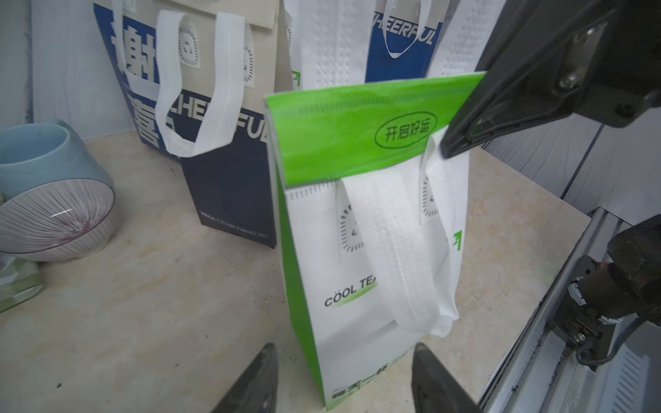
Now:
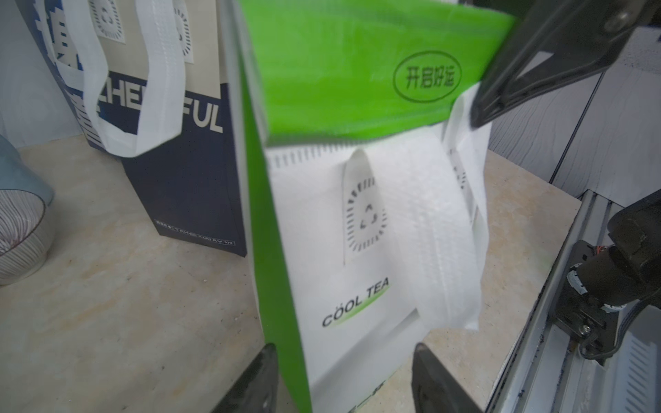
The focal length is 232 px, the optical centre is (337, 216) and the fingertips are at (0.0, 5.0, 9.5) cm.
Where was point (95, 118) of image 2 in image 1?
[163, 125]
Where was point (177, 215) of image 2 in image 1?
[220, 208]
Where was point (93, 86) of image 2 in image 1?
[167, 99]
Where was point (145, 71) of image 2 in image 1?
[211, 91]
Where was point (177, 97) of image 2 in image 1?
[233, 113]
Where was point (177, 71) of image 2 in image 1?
[237, 93]
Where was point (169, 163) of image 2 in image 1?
[220, 165]
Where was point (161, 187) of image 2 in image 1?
[210, 184]
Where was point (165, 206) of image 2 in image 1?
[210, 200]
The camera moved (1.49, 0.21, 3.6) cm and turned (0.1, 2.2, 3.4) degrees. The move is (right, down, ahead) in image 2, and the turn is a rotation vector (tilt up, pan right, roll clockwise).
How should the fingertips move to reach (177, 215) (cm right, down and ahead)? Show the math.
Same point in image 1: (220, 208)
Lens distortion: small
With the camera's turn undone = (220, 208) rotated by (-0.1, -2.2, -3.4) degrees = (208, 216)
Disparity in x = 208 - 177 = 31 px
Pixels from centre = 208 - 337 = -129 px
Depth = (focal length * move right - pixels from centre * move ahead) / disparity = (232 * 1.49 - (-129) * 3.6) / 31 = (345.68 - (-464.4)) / 31 = 810.08 / 31 = 26.1 cm
Right of the camera ≈ -18.2 cm
Down from the camera ≈ -0.2 cm
From the fingertips = (right, down, depth) - fingertips = (-18.2, -0.2, 26.1) - (0.0, 5.0, 9.5) = (-18.2, -5.2, 16.6) cm
If I closed now, would that point be between the fingertips? no
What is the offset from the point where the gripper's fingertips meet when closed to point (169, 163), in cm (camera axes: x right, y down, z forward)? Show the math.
Same point in image 1: (220, 165)
Lens distortion: small
With the camera's turn undone = (220, 165) rotated by (-0.1, -2.2, -3.4) degrees = (206, 172)
Disparity in x = 206 - 169 = 37 px
Pixels from centre = 206 - 337 = -131 px
Depth = (focal length * move right - pixels from centre * move ahead) / disparity = (232 * 1.49 - (-131) * 3.6) / 37 = (345.68 - (-471.6)) / 37 = 817.28 / 37 = 22.1 cm
Right of the camera ≈ -16.2 cm
Down from the camera ≈ -4.8 cm
From the fingertips = (right, down, depth) - fingertips = (-16.2, -4.8, 22.1) - (0.0, 5.0, 9.5) = (-16.2, -9.8, 12.6) cm
If I closed now, would that point be between the fingertips? no
